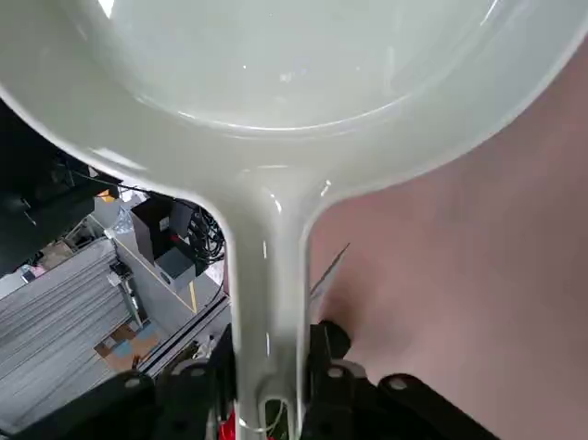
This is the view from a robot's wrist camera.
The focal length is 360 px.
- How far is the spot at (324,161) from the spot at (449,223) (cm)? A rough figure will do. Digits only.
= 41
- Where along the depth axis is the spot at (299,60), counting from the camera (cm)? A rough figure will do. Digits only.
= 15
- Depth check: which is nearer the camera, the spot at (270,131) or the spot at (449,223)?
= spot at (270,131)
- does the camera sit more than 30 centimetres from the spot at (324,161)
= No
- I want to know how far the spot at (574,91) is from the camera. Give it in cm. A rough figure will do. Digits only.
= 33
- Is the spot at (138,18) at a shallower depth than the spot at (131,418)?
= No
